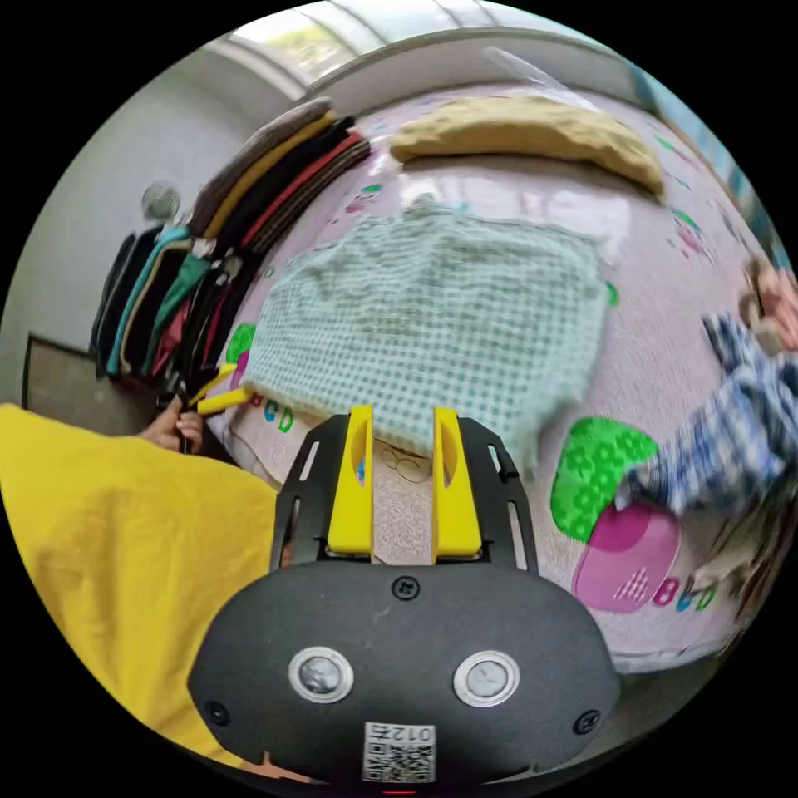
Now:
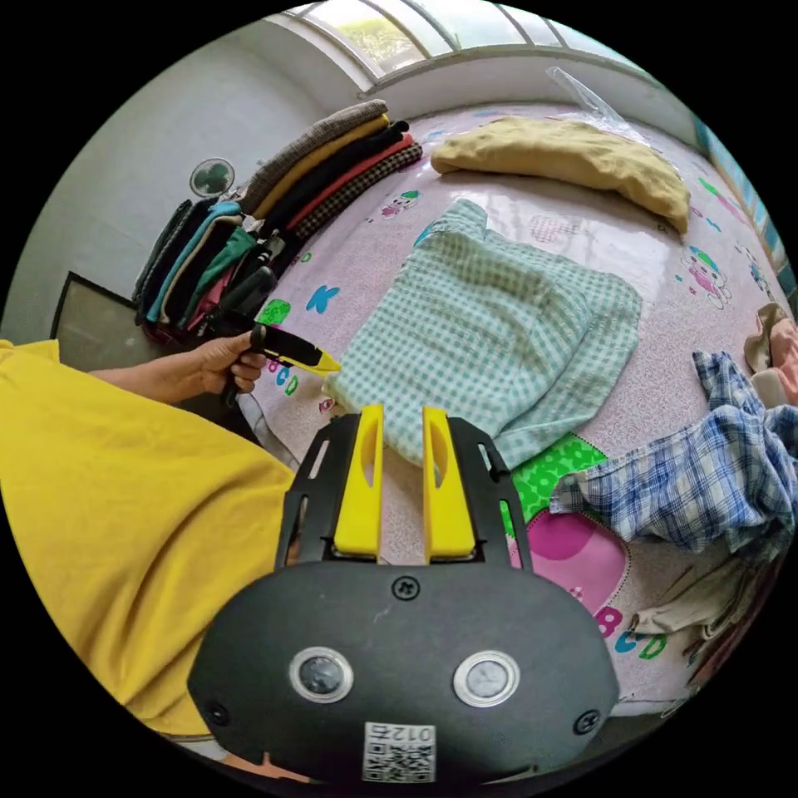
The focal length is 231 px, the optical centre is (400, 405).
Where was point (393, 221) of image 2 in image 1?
[361, 217]
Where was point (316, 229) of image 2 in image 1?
[273, 242]
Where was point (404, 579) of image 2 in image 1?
on the gripper
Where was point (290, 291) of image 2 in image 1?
[258, 311]
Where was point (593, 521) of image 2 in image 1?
[650, 505]
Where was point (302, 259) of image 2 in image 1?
[265, 275]
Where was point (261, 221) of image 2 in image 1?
[213, 242]
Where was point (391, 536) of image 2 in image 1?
hidden
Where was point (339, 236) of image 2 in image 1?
[302, 243]
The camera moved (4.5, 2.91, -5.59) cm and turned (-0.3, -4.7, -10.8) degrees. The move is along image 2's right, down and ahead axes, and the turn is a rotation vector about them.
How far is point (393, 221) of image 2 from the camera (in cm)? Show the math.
Match in image 1: (361, 217)
Lens distortion: too large to triangulate
Depth by eye ≈ 47.1 cm
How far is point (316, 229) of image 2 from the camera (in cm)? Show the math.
Match in image 1: (273, 242)
Lens distortion: too large to triangulate
Depth by eye ≈ 65.9 cm
